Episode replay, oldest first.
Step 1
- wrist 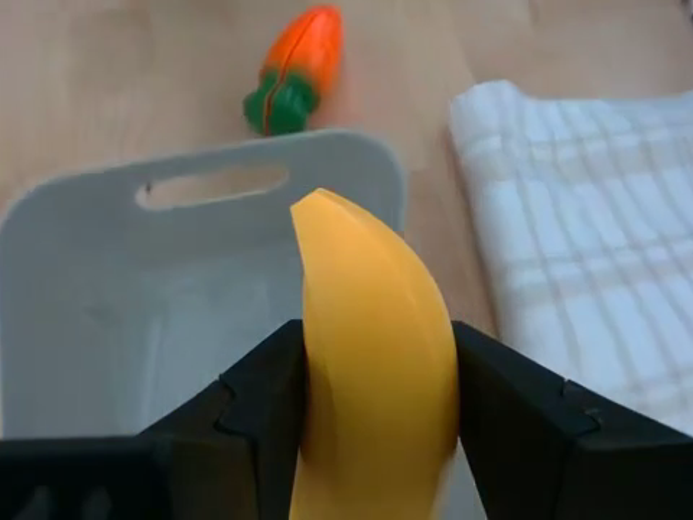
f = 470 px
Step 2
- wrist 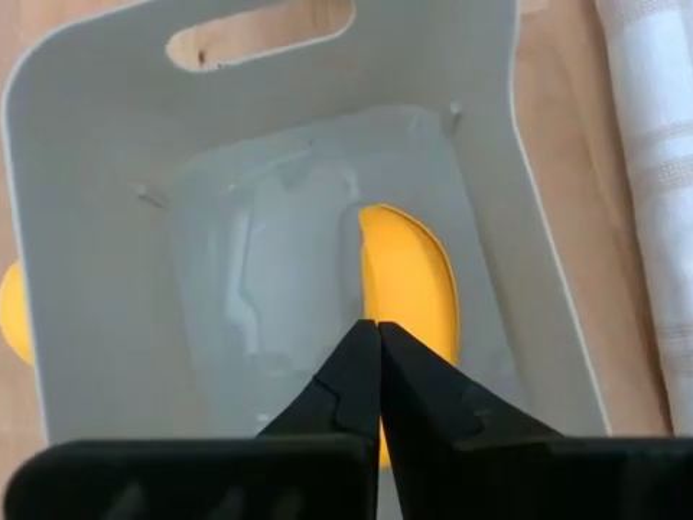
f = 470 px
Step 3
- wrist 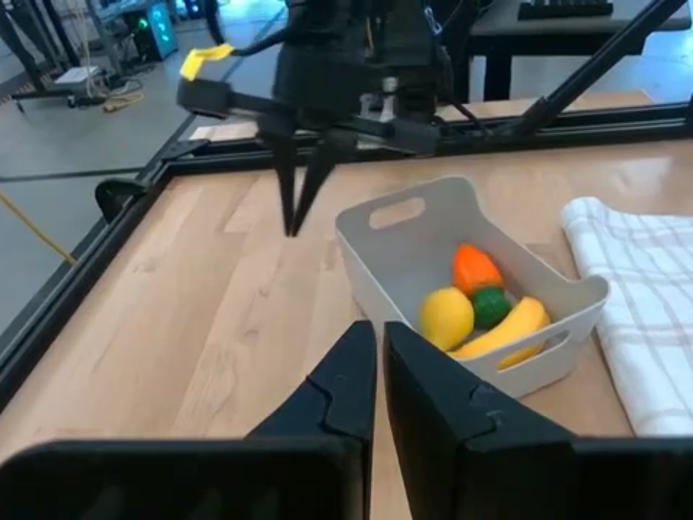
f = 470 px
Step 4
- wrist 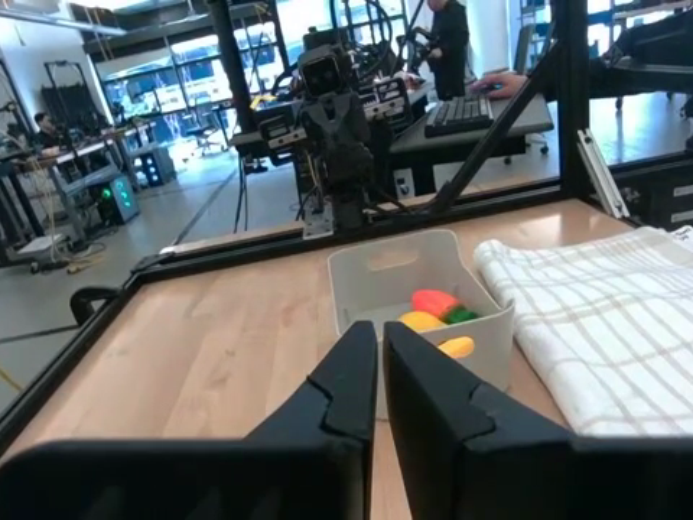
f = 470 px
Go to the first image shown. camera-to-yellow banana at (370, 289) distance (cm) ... 8
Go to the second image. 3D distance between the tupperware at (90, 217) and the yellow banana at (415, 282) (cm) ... 11
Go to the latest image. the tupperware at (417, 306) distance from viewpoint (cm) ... 47
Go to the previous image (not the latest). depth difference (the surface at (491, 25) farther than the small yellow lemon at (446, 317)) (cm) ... 52
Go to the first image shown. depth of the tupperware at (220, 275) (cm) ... 22
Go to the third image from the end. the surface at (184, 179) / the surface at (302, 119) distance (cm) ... 6
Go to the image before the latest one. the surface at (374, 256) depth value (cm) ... 43
